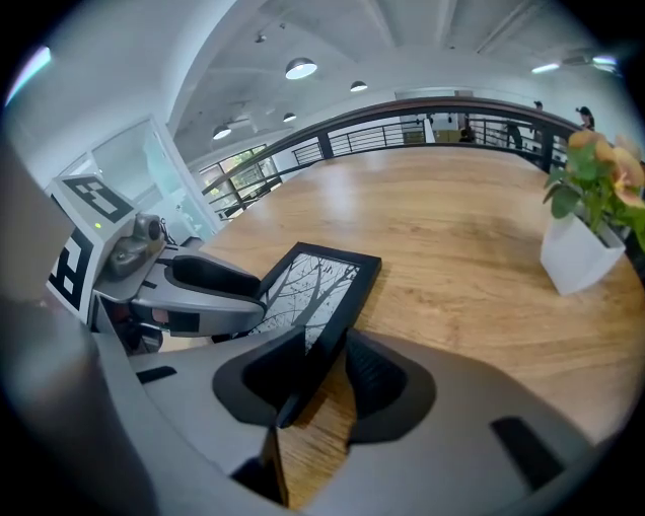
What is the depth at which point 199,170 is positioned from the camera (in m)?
3.236

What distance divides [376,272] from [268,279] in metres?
0.119

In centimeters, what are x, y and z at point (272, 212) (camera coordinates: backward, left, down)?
(-37.1, 12.8, -11.6)

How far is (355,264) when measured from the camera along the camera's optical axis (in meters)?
0.150

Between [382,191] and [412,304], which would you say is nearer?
[412,304]

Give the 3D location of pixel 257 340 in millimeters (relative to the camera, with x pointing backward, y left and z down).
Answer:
(-75, 36, 45)

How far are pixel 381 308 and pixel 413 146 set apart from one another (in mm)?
806

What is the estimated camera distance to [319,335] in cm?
11.9

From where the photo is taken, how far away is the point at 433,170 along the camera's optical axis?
288 mm

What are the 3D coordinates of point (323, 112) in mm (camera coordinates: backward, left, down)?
(-4091, -4, -5086)

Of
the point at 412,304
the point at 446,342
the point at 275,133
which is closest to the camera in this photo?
the point at 446,342

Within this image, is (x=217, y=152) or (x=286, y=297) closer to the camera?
(x=286, y=297)

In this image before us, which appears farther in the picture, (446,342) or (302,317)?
(302,317)

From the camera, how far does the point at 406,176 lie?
295 mm

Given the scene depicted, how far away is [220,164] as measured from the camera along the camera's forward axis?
3.739 metres

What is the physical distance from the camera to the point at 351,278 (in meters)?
0.139

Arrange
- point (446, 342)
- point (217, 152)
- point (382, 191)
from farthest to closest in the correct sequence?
point (217, 152) → point (382, 191) → point (446, 342)

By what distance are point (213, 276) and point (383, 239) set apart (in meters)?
0.197

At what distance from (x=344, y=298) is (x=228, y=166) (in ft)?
18.669

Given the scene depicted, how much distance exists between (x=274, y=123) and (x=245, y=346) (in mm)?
6219

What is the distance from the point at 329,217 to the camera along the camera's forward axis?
0.839 feet

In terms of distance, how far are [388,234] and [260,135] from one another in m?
5.875

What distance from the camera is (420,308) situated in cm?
10.7
